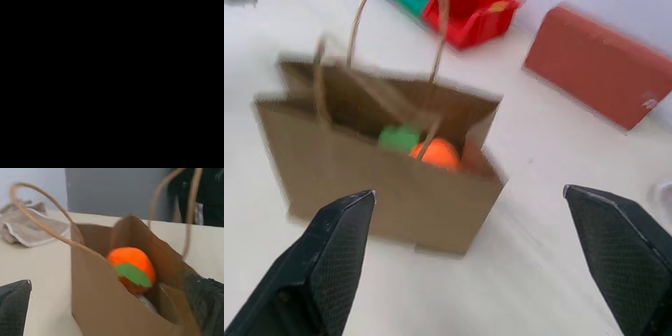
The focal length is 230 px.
| the carrot at pixel (130, 269) depth value | 9.4in |
| shallower of pixel (132, 230) and pixel (1, 319) | pixel (1, 319) |
| greater camera distance (pixel (5, 298), pixel (112, 252)) | pixel (112, 252) |
| closest between pixel (210, 314) and pixel (3, 237) | pixel (210, 314) |
| pixel (13, 335) distance from viewpoint | 2.9in |
| the carrot at pixel (130, 269) to pixel (13, 335) straight line | 6.8in |
